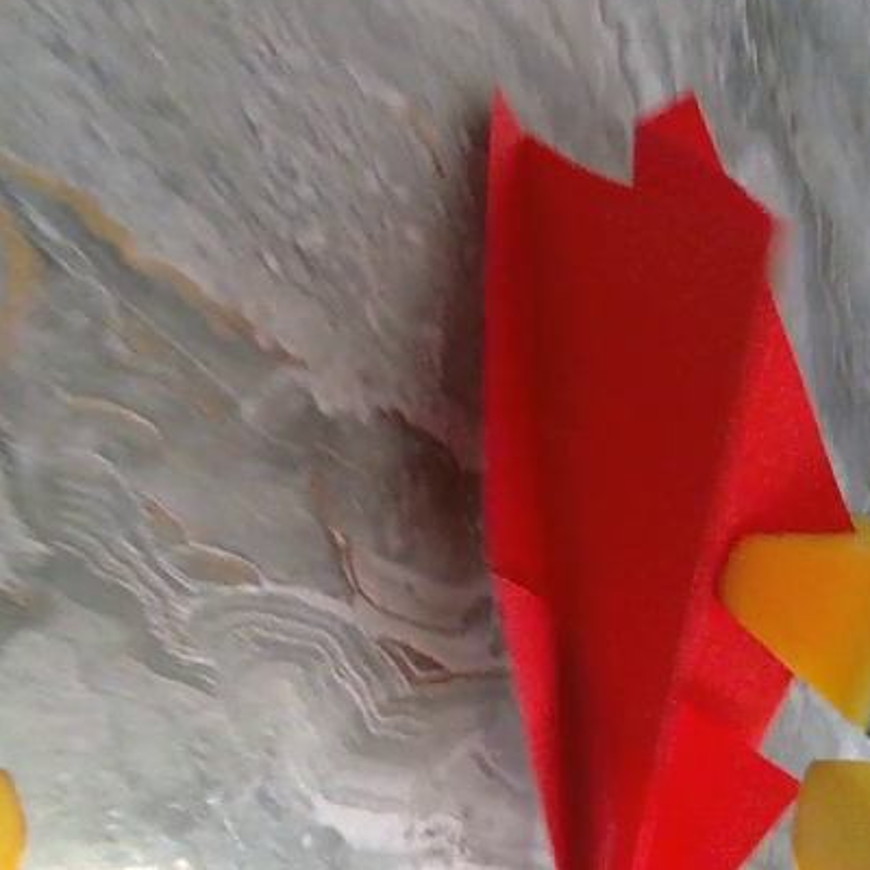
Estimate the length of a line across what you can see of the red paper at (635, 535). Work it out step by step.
Real size ≈ 7.4 cm
Endpoints: (493, 566), (838, 493)
Size in the image = √((838 - 493)² + (566 - 493)²) = 353 px
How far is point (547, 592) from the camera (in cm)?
17.4
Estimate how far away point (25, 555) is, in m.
0.116
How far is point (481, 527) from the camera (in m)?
0.178
